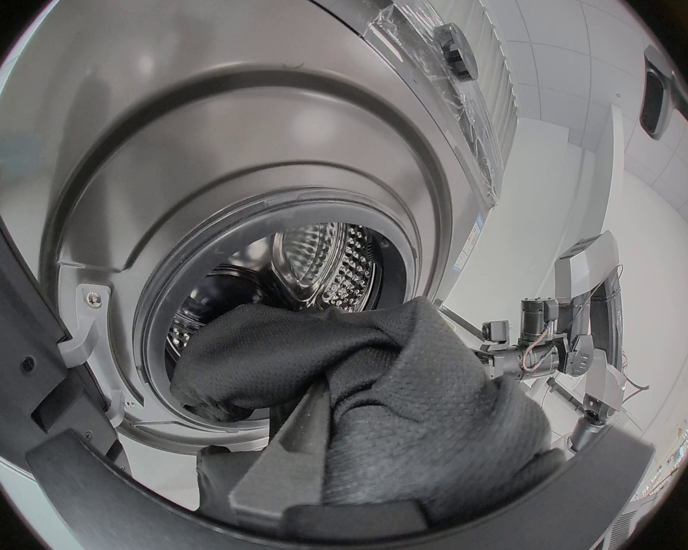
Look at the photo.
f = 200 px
Pixel (386, 176) sits 0.15m from the camera.
Pixel (478, 197) sits 0.25m from the camera.
Pixel (383, 205) sits 0.16m from the camera.
Pixel (513, 221) sits 1.80m from the camera.
Pixel (465, 332) sits 2.07m from the camera.
